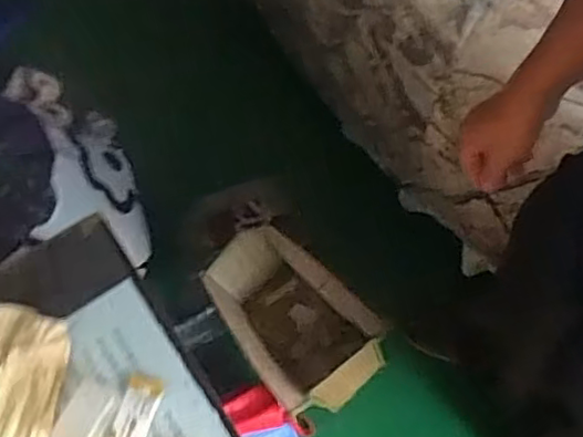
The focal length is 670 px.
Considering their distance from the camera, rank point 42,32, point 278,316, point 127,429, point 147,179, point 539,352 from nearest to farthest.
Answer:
point 127,429
point 539,352
point 278,316
point 42,32
point 147,179

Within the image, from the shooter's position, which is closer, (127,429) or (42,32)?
(127,429)

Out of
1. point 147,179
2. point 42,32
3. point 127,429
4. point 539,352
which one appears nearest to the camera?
point 127,429

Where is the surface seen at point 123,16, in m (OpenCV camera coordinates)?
(-0.432, -0.524, 1.780)

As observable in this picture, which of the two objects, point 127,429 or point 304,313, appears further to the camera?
point 304,313

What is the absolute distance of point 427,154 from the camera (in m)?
1.06

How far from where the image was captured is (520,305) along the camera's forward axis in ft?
4.40

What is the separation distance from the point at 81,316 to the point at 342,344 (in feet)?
2.64

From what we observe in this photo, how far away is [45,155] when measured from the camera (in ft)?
4.11

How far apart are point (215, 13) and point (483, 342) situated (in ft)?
3.62

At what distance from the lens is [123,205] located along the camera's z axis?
4.666 ft

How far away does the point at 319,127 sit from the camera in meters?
2.20

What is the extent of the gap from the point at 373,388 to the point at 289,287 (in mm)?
290

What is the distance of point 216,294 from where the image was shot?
125.9 cm

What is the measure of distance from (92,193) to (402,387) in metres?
0.73

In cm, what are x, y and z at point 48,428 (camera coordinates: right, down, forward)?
(-22.0, 19.2, 64.0)

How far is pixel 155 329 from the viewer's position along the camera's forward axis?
2.216 ft

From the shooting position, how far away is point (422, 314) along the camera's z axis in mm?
1375

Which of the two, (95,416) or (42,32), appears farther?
(42,32)

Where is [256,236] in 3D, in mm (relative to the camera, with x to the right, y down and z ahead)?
(-63, 32, 1233)

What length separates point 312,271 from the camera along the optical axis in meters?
1.25

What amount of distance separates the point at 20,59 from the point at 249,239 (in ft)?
2.89

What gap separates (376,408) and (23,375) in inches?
33.98
